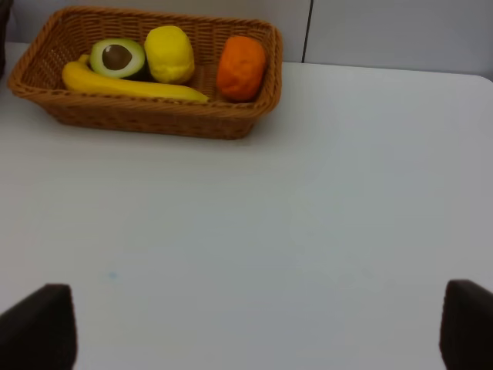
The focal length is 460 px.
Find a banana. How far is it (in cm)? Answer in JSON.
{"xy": [79, 79], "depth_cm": 54.2}
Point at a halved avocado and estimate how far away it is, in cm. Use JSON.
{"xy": [117, 58], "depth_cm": 55.8}
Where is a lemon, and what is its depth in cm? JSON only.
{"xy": [168, 46], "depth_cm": 55.1}
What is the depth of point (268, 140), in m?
0.56
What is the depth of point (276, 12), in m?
0.63
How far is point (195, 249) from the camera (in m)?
0.45
